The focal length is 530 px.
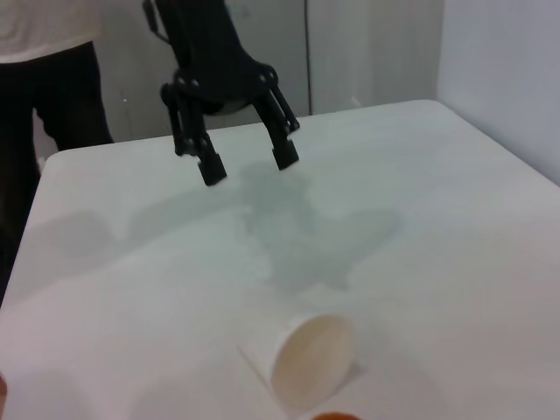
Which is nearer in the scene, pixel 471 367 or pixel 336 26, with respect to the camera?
pixel 471 367

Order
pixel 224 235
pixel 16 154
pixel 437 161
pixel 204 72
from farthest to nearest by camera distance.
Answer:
pixel 16 154
pixel 437 161
pixel 224 235
pixel 204 72

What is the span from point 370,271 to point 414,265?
0.044 meters

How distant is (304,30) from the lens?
1.688 meters

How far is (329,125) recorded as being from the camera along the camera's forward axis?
795 mm

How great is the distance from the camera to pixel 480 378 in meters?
0.408

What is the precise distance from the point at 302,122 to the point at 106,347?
469 millimetres

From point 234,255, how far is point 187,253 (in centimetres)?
4.9

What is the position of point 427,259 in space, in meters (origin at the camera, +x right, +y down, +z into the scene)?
(0.140, 0.048, 0.527)

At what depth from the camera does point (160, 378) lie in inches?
16.33

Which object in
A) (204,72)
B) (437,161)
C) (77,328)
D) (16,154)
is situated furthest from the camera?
(16,154)

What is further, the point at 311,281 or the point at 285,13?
the point at 285,13

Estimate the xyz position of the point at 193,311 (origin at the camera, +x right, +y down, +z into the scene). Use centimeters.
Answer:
(-8.2, 9.0, 47.4)

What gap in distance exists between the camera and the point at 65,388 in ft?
1.344

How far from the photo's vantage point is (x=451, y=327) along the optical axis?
0.452 meters

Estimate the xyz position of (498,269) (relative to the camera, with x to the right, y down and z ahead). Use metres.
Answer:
(0.204, 0.056, 0.512)

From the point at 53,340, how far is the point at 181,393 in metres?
0.129

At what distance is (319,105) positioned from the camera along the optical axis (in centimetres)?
167.5

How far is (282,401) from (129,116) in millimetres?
1450

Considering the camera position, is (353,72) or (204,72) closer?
(204,72)

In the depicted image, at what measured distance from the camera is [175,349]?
1.438 ft

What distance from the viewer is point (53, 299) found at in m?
0.493

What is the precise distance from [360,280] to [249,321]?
0.115m
